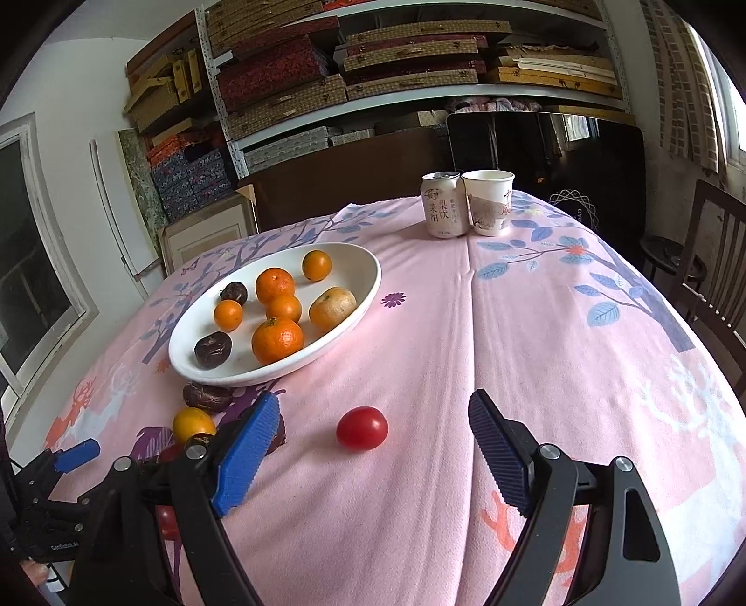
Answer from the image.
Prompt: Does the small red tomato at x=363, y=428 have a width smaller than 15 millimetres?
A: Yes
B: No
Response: B: No

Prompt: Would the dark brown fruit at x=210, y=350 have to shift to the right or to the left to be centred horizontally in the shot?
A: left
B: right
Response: B: right

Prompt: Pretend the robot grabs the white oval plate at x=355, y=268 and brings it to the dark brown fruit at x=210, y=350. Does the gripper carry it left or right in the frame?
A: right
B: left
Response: B: left

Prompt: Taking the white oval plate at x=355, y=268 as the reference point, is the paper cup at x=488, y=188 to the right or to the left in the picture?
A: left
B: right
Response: B: right

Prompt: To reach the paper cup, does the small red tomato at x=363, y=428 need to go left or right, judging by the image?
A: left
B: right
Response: B: right

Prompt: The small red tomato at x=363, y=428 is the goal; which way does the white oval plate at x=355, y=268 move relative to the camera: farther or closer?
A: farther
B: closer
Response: B: closer

